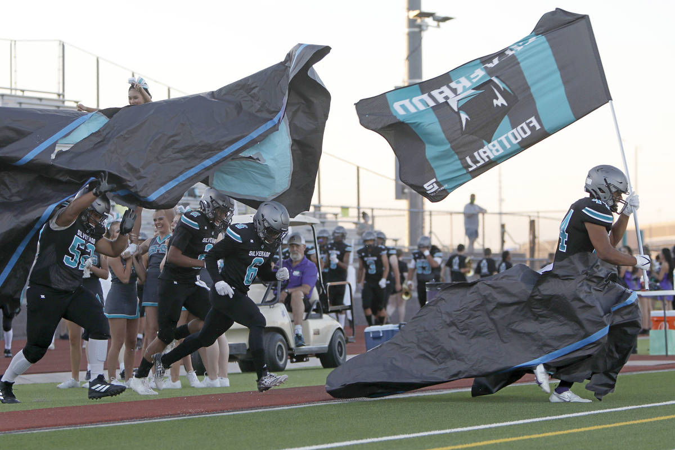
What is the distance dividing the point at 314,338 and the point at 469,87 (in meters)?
8.41

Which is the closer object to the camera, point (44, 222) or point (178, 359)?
point (44, 222)

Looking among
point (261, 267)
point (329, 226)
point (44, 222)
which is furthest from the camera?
point (329, 226)

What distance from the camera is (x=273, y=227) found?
1698cm

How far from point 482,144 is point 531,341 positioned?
3697mm

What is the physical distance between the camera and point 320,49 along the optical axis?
1711cm

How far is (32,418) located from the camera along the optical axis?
14.3 meters

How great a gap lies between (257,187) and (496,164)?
2.80 metres

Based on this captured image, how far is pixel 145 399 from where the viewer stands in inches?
688

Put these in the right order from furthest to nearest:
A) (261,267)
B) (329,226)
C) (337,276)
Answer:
(329,226) > (337,276) > (261,267)

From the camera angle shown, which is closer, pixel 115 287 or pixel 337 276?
pixel 115 287

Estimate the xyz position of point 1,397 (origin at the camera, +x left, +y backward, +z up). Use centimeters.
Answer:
(295, -1669, -152)

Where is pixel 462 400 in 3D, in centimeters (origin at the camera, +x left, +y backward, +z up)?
(-107, -1634, -151)

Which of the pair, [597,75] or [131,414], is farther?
[597,75]

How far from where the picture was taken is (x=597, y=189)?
15.9 meters

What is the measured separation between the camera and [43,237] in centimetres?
1582

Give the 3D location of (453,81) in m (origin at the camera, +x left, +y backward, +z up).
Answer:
(-1.15, -18.89, 1.43)

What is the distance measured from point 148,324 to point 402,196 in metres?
31.6

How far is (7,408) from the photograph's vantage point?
16.2 meters

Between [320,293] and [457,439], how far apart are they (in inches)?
622

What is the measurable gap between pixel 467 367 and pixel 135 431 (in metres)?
3.49

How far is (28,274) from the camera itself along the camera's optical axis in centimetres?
1448

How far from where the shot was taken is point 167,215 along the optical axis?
20750 mm
